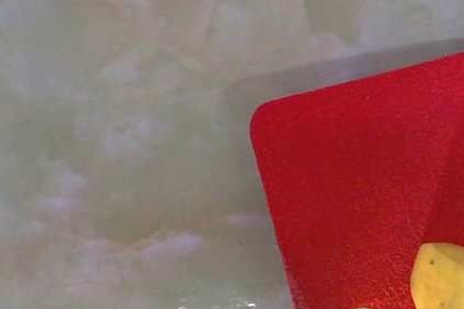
The lateral and vertical move bringing the gripper in line with the red cover seen at (390, 192) is 4.4 centimeters right and 0.8 centimeters up.
Only counting the approach direction, the red cover seen at (390, 192) is forward of the fingertip plane by 0.7 centimeters.
